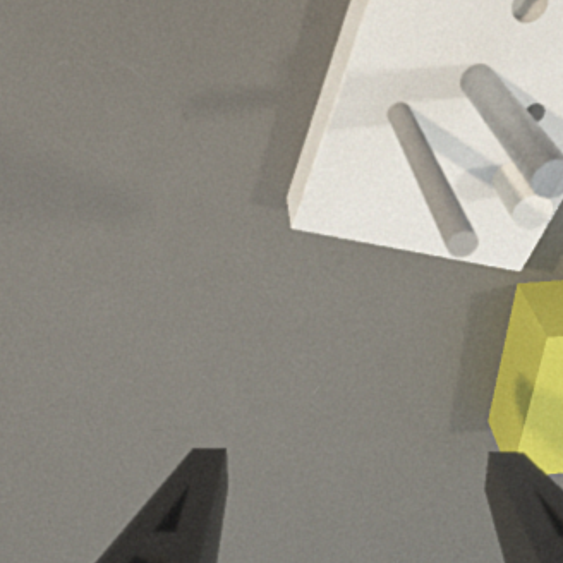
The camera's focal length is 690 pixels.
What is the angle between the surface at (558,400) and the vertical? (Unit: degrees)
90

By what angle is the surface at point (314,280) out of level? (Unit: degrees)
0

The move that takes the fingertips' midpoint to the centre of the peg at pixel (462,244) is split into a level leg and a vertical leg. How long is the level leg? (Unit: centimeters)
3

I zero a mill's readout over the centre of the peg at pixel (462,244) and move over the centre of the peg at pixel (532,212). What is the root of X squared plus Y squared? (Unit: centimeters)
3

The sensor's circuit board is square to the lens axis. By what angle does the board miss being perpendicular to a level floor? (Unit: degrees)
51

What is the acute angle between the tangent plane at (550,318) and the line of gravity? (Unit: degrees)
0

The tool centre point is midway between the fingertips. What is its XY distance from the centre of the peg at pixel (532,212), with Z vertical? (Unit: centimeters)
4

